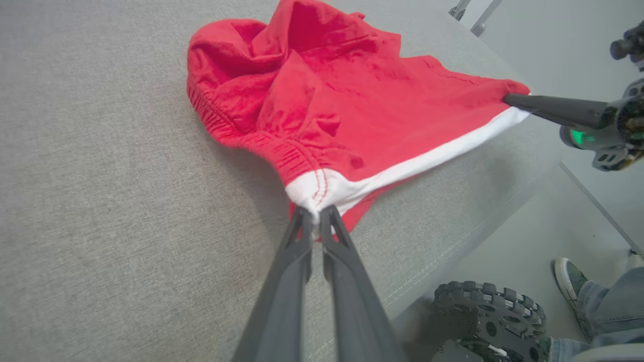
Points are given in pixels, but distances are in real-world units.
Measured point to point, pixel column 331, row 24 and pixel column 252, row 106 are 117mm apart.
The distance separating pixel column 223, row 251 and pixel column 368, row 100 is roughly 182mm.
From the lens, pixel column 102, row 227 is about 142mm away.
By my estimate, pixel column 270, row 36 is 181mm from the camera.
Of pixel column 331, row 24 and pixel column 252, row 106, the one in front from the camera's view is pixel column 252, row 106.
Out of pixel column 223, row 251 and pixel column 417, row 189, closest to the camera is pixel column 223, row 251.
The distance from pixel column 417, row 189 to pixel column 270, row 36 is 191mm.
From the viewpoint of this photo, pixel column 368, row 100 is 234mm away.
